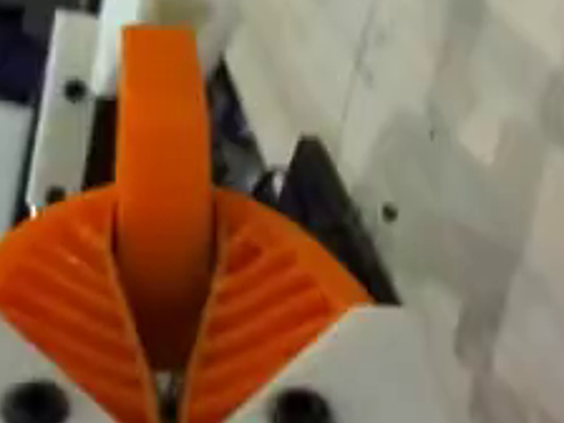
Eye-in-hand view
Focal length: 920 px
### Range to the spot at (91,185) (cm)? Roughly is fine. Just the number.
33

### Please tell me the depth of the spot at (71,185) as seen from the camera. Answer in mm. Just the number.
325

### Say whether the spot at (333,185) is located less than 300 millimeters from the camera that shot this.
No

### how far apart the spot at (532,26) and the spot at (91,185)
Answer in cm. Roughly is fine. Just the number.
19

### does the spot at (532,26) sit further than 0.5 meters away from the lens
No

